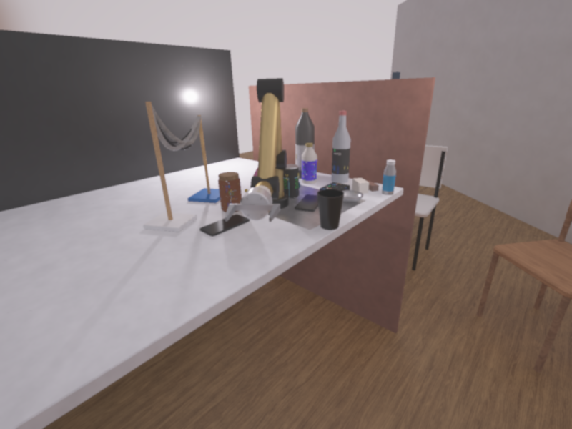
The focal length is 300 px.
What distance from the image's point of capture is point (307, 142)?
1.338 metres

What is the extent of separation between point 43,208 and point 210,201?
0.629m

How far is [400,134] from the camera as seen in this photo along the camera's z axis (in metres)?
1.319

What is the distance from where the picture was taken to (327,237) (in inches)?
33.94

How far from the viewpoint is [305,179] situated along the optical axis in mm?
1323

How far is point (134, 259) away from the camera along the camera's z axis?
2.498 feet

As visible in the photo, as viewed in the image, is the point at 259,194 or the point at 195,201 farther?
the point at 195,201

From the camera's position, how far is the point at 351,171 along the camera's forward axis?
154.1cm

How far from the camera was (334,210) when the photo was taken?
2.818 feet

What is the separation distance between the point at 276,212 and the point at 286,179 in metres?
0.440

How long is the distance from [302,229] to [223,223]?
247 mm

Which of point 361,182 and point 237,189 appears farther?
point 361,182

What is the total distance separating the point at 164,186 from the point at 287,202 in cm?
40.5

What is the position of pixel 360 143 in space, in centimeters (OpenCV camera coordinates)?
(36.1, -34.7, 146.2)

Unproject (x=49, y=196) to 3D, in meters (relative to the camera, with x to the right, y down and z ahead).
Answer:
(-0.954, -0.071, 1.211)

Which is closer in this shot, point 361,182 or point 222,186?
point 222,186

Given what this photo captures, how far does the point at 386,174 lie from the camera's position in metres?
1.137
